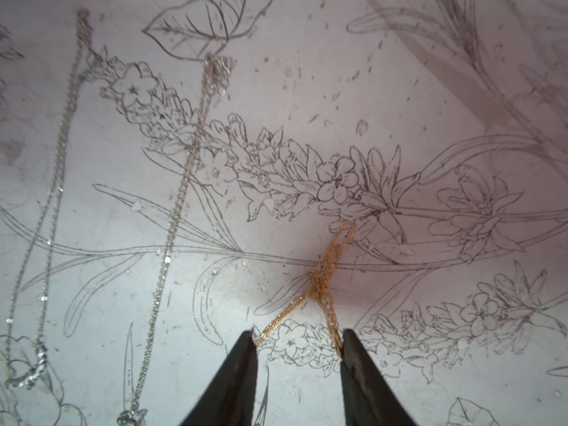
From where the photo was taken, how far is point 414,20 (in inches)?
4.19

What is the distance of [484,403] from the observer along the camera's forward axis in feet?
0.421

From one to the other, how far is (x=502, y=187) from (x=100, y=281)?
215 mm

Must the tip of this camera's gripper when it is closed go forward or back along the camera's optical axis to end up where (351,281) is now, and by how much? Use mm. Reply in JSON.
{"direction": "forward", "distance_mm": 30}

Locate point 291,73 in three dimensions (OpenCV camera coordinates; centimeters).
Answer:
(0.4, -6.3, 11.4)

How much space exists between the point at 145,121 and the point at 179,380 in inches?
5.28

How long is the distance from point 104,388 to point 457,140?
23.1 cm

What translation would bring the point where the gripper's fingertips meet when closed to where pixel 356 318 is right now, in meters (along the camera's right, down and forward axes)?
(0.033, 0.004, 0.032)

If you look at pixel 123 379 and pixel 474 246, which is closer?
pixel 474 246

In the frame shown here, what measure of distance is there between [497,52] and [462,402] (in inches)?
6.70

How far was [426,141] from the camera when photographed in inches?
4.45

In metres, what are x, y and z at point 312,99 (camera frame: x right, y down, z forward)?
(0.014, -0.051, 0.115)

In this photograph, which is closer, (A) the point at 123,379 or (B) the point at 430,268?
(B) the point at 430,268

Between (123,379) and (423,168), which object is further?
(123,379)

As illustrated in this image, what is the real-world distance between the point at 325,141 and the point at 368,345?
10.5 cm

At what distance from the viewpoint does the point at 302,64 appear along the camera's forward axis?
113 mm

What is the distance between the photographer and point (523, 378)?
0.125m

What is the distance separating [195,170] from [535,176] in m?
0.170

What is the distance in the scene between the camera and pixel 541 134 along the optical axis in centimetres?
10.8

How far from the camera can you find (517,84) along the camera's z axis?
106 millimetres

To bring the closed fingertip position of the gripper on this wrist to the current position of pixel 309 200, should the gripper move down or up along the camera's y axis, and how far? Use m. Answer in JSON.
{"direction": "up", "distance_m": 0.055}

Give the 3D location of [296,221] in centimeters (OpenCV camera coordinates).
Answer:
(0.7, 0.4, 12.4)

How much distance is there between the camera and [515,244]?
0.380 feet

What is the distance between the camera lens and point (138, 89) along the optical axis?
4.80 inches

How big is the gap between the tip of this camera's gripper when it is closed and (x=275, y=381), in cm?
5.8
